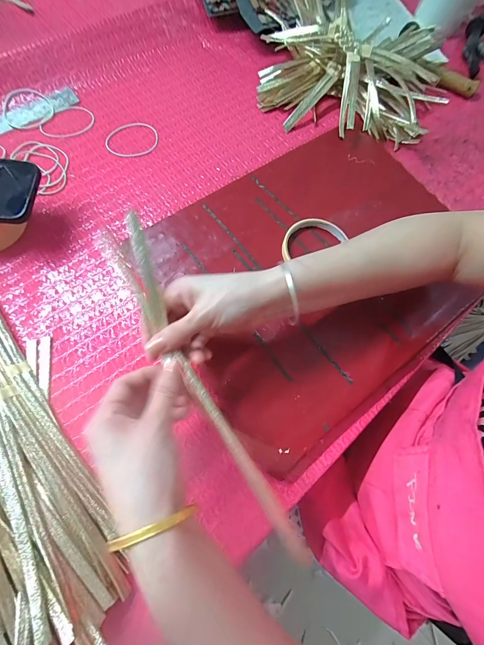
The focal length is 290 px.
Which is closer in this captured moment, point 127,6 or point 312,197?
point 312,197

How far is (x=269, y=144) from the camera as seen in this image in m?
0.433

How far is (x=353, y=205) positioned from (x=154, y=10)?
18.27 inches

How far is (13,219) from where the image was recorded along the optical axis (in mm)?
297

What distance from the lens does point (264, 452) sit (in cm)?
27.8

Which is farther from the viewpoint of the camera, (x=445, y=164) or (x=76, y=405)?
(x=445, y=164)

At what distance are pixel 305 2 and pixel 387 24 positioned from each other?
0.140 m

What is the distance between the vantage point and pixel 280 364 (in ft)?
1.006

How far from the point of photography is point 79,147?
0.402 metres

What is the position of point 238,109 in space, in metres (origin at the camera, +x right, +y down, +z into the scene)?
(-0.005, -0.338, 0.454)

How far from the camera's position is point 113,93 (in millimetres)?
445

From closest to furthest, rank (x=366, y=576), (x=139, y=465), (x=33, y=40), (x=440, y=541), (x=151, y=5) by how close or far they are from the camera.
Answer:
1. (x=139, y=465)
2. (x=440, y=541)
3. (x=366, y=576)
4. (x=33, y=40)
5. (x=151, y=5)

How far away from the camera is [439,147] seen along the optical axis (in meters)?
0.455

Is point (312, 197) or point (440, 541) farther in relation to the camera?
point (312, 197)

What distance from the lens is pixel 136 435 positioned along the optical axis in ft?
0.588

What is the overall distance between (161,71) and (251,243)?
1.203 feet

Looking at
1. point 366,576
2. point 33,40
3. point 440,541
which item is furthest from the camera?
point 33,40

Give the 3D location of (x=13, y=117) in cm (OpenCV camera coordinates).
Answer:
(-32.2, -29.0, 40.5)

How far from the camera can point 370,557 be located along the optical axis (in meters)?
0.349

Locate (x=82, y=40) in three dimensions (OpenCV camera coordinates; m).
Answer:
(-0.240, -0.424, 0.431)

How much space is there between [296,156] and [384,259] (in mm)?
231

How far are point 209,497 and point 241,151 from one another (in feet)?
1.473

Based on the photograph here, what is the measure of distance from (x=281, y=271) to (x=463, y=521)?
214 millimetres
